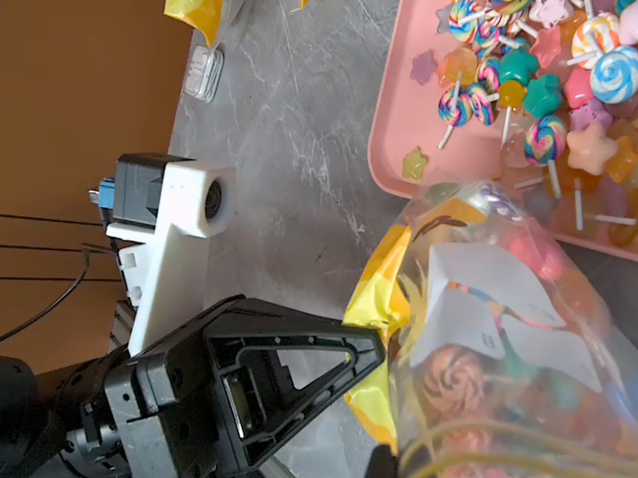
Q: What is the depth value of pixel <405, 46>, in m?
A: 0.343m.
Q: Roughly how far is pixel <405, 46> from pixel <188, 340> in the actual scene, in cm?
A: Around 24.4cm, point to point.
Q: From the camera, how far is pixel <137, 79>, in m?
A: Somewhere near 0.665m.
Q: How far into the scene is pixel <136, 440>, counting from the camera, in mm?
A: Depth: 215mm.
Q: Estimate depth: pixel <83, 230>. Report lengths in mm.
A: It's about 687mm away.
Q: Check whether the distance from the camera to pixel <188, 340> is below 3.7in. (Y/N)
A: N
